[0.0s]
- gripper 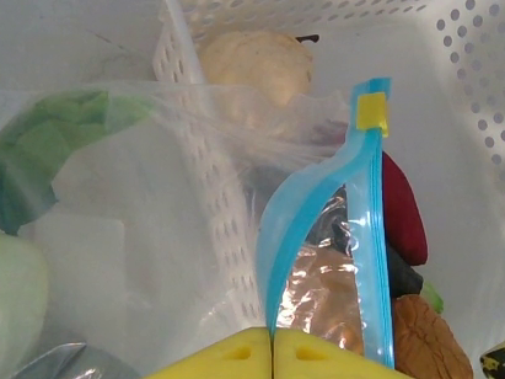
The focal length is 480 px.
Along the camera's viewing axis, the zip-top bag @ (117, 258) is 27 centimeters out.
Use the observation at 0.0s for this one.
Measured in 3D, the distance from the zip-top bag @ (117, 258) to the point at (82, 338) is 4 centimeters.
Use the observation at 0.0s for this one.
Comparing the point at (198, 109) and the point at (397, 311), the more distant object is the point at (397, 311).
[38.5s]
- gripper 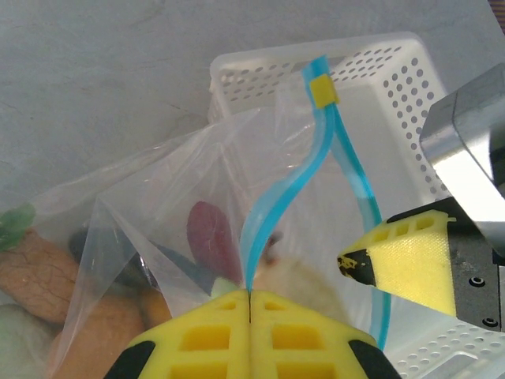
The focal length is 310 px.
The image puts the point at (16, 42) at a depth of 30 centimeters.
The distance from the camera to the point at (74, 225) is 27 centimeters.
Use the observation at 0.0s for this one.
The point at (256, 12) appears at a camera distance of 29 centimeters.
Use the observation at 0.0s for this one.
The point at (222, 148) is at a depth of 23 centimeters.
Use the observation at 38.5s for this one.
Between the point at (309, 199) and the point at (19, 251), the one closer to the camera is the point at (19, 251).
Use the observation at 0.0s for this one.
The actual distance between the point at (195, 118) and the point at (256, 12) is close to 10 centimeters.
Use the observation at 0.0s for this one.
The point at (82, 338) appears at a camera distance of 25 centimeters.
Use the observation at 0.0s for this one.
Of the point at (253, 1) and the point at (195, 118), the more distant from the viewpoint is the point at (253, 1).
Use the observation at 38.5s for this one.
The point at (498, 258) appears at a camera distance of 13 centimeters.
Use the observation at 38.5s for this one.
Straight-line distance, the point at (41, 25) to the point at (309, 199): 33 centimeters.
